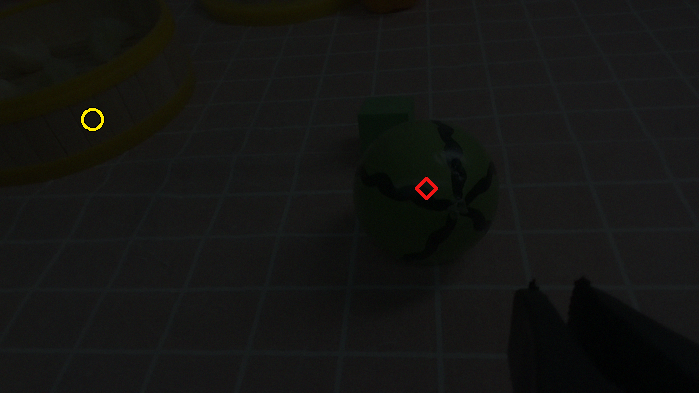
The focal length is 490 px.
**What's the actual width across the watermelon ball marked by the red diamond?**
7.3 cm

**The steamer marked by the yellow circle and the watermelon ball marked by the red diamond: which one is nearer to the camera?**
the watermelon ball

